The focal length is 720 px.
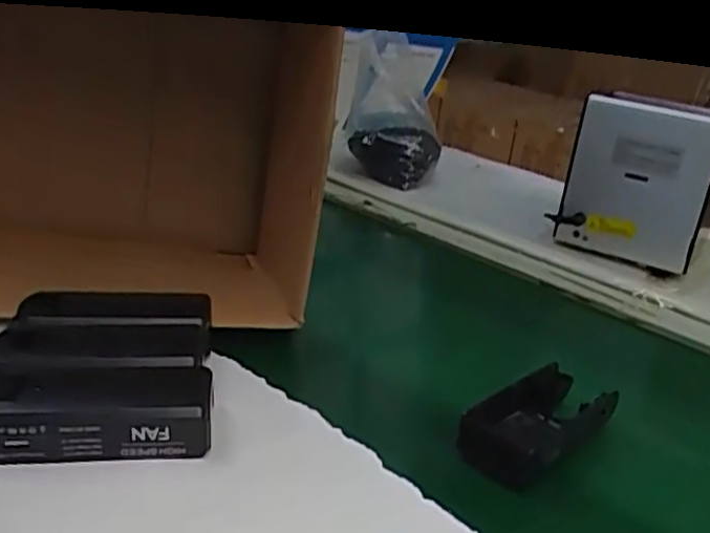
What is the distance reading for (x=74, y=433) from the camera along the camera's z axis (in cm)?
32.8

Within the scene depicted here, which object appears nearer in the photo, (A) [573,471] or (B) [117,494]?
(B) [117,494]

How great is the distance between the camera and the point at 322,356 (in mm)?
1133

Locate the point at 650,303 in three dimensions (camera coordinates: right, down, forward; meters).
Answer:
(0.238, 0.030, 0.568)

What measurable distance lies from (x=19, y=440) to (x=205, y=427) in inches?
3.18

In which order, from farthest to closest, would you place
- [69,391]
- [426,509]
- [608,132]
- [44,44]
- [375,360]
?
[375,360] > [608,132] > [44,44] > [69,391] > [426,509]

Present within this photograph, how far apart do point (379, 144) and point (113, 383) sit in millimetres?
515

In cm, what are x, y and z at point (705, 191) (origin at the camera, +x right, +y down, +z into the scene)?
(29.4, -6.3, 59.1)

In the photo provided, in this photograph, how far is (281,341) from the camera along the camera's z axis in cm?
110.9

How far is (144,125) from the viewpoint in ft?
1.310

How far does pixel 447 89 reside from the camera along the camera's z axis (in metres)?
2.241

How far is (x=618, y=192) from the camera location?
62.1cm

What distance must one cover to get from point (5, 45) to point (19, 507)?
327mm

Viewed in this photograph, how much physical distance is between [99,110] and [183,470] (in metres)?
0.211

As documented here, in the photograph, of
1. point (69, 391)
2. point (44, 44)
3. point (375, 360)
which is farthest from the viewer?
point (375, 360)

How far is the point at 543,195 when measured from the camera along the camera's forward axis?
3.041 feet

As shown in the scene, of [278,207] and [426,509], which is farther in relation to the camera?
[278,207]

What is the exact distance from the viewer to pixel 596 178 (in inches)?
24.47

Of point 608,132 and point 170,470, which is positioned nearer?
point 170,470

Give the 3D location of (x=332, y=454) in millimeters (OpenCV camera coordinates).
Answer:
(-10, 88, 339)

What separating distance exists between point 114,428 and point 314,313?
2.367ft

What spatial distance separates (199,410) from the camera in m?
0.336

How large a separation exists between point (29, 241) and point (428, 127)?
419mm
